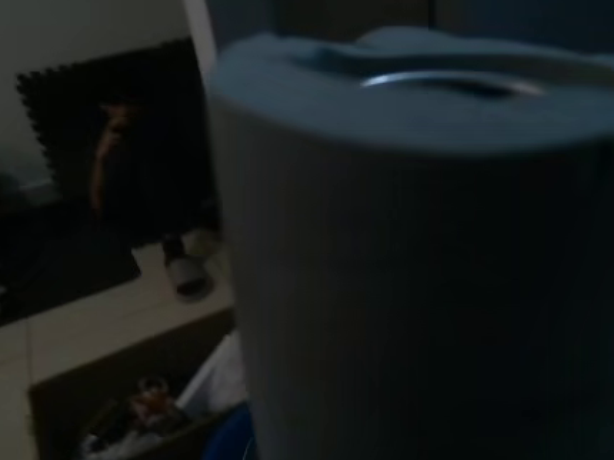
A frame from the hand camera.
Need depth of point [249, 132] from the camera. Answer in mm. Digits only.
64
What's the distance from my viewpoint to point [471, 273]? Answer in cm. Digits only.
6.1
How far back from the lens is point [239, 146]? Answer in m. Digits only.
0.067
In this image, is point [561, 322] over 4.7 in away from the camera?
No
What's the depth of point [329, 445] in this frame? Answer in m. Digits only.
0.073
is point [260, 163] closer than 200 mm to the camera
Yes
